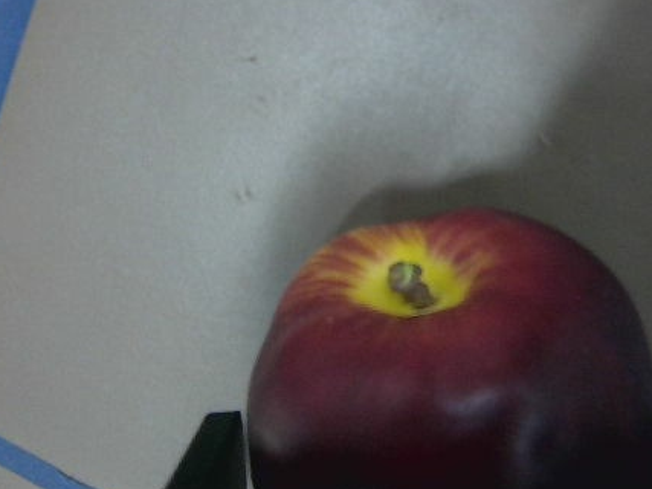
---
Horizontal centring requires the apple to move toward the left.
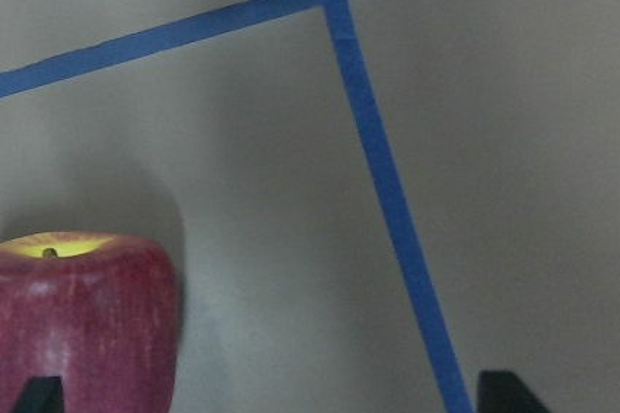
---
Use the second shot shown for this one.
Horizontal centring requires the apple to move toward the right.
